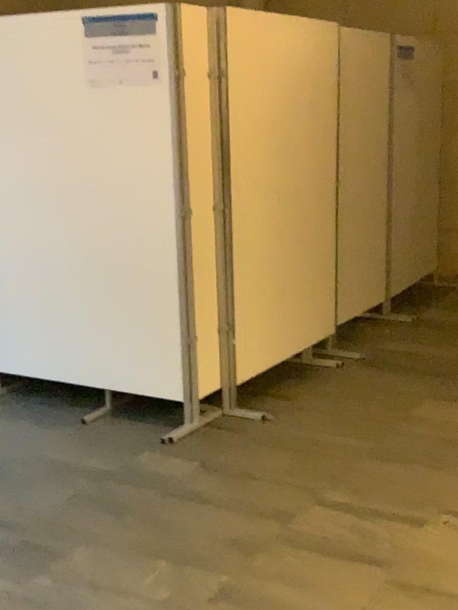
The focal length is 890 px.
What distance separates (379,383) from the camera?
479 cm

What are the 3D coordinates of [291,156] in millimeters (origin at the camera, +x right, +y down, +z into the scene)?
(333, -795, 4790)

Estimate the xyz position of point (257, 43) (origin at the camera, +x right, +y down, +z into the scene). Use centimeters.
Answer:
(14, -128, 439)

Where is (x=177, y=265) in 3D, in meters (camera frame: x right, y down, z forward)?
(-0.23, -0.18, 4.10)

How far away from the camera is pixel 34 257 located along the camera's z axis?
454 centimetres

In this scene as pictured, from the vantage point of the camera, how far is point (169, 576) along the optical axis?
2915 millimetres

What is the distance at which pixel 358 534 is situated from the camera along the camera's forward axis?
3.16 meters

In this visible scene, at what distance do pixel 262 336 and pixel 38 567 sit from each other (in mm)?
2011

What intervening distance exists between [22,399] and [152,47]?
1937 mm

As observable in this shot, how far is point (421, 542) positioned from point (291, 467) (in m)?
0.82

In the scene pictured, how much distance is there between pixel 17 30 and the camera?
4279mm

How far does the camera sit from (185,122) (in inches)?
158

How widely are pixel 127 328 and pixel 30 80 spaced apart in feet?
4.17

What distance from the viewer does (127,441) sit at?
161 inches

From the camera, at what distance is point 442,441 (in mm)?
3990

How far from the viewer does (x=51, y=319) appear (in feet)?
15.0
